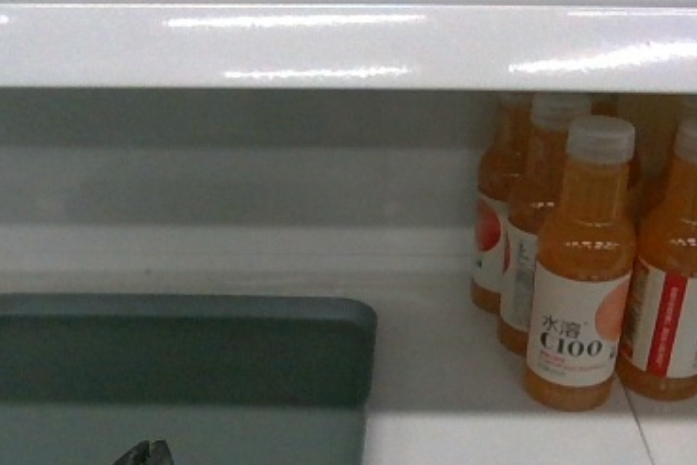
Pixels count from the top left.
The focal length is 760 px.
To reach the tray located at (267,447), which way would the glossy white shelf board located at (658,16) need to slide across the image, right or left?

left

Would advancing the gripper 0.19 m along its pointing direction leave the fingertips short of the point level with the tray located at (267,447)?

yes

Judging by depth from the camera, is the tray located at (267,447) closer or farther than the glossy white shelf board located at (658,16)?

farther

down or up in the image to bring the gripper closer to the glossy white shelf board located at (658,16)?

up

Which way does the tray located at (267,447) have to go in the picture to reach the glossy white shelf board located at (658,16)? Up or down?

up

